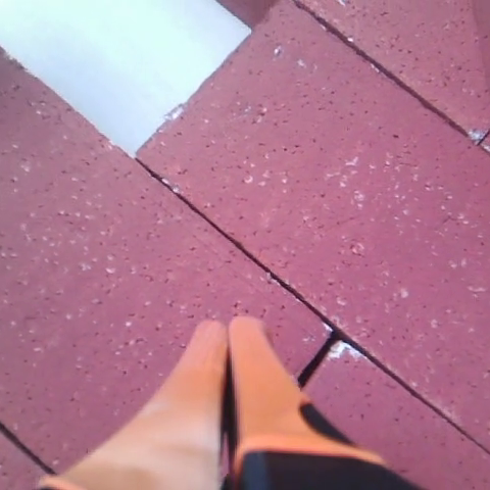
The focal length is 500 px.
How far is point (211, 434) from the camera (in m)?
0.072
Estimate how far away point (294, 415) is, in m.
0.077
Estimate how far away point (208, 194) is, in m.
0.235
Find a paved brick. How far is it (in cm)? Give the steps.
Location: (374, 208)
Endpoints: (338, 327), (484, 152)
Span in the image = √((484 − 338)² + (327 − 152)²) = 228 px
Physical span ≈ 11.4 cm
Distance from the camera = focal length × physical span / span in the image = 500 × 11.4 / 228 = 25.0 cm
